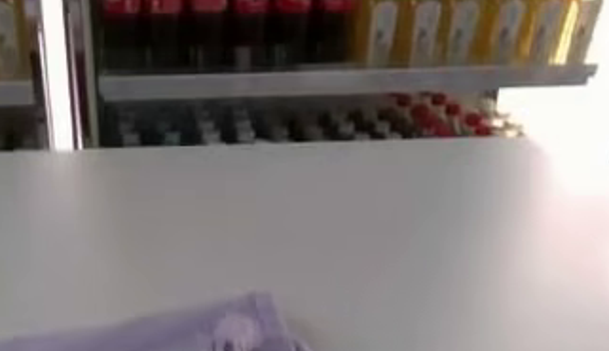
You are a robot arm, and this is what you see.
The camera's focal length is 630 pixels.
distance camera the spot at [397, 122]
Approximately 1355 millimetres.
how much behind the spot at [492, 213] is the spot at [179, 65]
Approximately 604 millimetres.
Given the spot at [522, 46] and the spot at [10, 327], return the one farther from the camera.
The spot at [522, 46].
What's the depth of the spot at [50, 95] in this frame?
Approximately 905 millimetres.
Please tell me the depth of the spot at [226, 217] as seen from the camera.
Approximately 436 millimetres.
